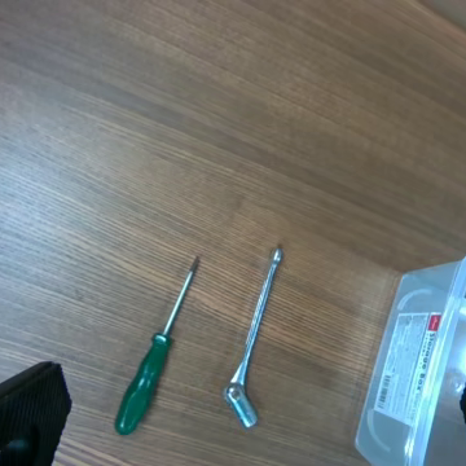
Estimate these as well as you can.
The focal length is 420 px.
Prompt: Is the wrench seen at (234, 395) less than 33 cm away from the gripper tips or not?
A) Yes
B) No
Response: A)

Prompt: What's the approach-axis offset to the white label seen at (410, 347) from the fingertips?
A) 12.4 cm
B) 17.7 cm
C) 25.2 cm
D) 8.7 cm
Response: B)

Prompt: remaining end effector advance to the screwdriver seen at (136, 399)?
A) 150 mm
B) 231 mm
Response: A)

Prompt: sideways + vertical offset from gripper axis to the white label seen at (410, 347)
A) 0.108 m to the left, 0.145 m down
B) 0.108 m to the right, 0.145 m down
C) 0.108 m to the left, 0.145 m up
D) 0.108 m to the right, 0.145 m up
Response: B)

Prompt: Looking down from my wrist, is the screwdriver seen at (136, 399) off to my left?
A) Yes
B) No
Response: A)

